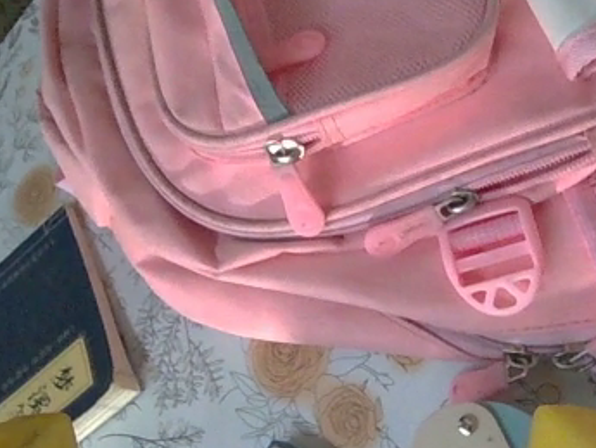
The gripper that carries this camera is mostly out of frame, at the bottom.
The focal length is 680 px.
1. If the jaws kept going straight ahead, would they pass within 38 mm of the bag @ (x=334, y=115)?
yes
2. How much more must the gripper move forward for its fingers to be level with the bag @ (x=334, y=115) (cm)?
It's 16.3 cm.
